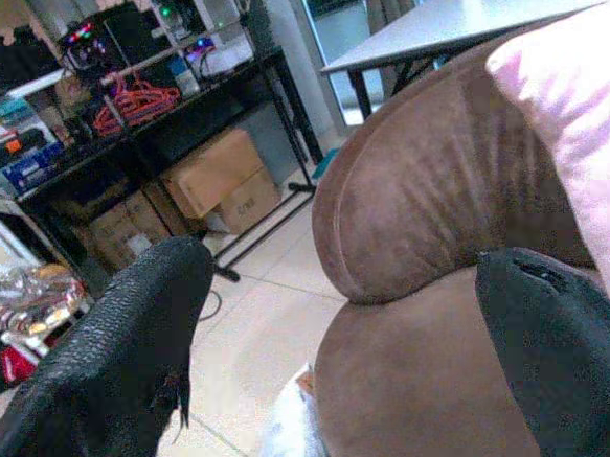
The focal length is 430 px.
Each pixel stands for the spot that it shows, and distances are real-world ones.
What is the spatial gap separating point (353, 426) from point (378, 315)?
0.21 m

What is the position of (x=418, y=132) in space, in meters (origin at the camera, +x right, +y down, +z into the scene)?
(0.194, -0.165, 0.728)

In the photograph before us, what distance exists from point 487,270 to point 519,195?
0.67 meters

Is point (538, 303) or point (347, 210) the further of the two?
point (347, 210)

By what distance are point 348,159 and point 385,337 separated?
0.31m

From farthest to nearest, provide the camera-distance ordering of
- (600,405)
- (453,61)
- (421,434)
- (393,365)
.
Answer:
(453,61) → (393,365) → (421,434) → (600,405)

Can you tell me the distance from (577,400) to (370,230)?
2.209 ft

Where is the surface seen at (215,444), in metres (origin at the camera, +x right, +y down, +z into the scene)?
(-0.241, 0.582, 1.138)

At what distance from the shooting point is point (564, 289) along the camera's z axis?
2.88 inches

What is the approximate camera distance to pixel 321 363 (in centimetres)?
74.6

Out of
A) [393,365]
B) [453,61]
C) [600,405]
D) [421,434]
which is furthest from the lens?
[453,61]

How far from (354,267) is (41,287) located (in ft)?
4.26

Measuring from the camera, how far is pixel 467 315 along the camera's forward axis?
0.67 m

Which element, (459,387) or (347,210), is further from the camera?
(347,210)

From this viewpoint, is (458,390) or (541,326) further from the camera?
(458,390)

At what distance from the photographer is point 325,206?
0.76 m

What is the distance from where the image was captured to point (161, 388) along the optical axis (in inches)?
2.85

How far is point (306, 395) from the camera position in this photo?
0.74 meters

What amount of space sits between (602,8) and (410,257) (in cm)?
50.8

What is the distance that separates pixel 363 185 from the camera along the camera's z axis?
731 mm

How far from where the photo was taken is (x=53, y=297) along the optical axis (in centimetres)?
155.1

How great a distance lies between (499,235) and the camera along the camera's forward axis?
0.74 metres

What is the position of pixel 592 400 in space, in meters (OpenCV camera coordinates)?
(0.043, 0.026, 0.063)
